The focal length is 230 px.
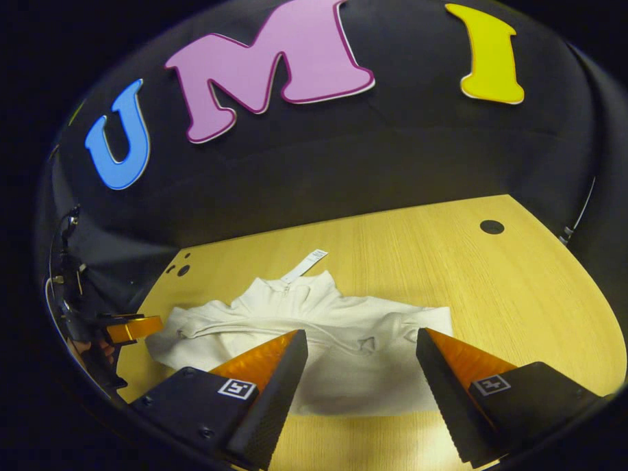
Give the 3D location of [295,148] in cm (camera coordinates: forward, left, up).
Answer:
(39.8, 4.2, 18.9)

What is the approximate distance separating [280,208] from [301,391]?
43.3cm

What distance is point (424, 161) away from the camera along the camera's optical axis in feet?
1.319

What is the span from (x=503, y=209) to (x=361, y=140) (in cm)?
39.8

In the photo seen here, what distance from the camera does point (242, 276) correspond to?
0.490 m

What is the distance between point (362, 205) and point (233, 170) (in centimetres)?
31.6

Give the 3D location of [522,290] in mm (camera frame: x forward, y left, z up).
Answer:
(217, -318, -99)

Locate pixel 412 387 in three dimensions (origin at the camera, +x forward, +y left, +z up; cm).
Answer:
(17.1, -9.8, -19.5)

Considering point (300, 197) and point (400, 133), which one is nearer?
point (400, 133)

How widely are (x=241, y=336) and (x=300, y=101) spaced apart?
1.491 feet

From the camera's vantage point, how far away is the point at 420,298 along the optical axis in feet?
0.975

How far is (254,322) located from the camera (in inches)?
13.68

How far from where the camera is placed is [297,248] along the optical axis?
1.679 feet

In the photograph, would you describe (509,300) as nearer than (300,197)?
Yes

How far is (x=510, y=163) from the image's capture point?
356mm

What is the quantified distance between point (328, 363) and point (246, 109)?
0.468m

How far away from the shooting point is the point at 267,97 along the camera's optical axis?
0.980 feet

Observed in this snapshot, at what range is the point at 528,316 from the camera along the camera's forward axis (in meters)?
0.178

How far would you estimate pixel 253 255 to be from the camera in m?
0.551

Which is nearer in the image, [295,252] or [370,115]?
[370,115]

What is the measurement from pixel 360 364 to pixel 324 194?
1.299 feet
